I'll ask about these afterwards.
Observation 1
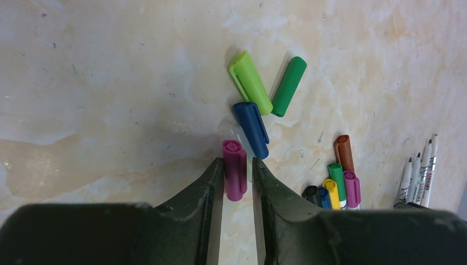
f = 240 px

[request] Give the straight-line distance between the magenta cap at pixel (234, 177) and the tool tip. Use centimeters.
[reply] That's about 0.9 centimetres.
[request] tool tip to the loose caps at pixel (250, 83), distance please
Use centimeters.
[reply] Something like 5.0 centimetres.
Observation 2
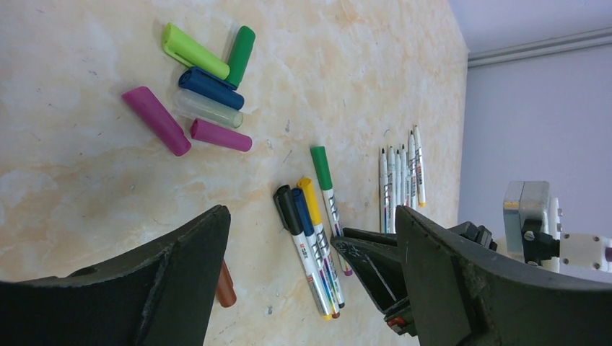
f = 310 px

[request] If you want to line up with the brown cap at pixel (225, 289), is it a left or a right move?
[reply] Should be left.
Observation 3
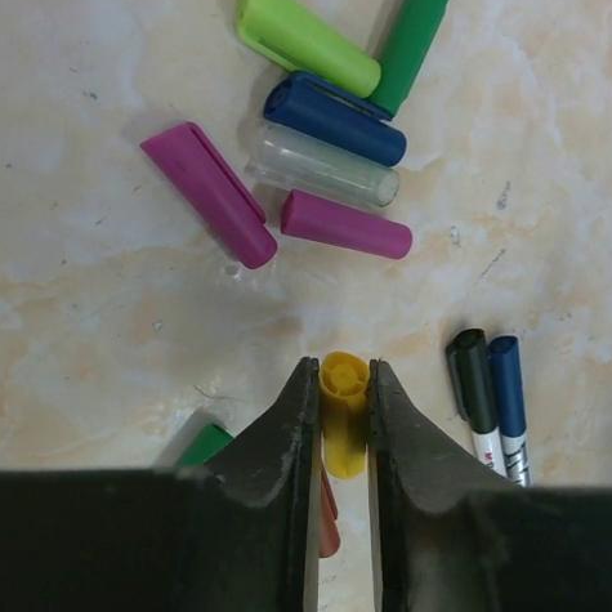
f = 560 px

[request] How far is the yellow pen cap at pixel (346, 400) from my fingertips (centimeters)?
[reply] The fingertips are 2.1 centimetres from the yellow pen cap at pixel (346, 400).
